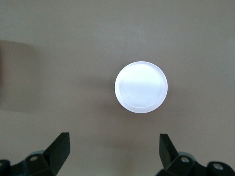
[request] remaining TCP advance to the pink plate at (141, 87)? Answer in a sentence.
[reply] The pink plate at (141, 87) lies ahead of the gripper tips, along the gripper axis, by 38.2 cm.
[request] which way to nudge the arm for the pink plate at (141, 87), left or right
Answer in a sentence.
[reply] The lateral correction needed for the pink plate at (141, 87) is to the right.
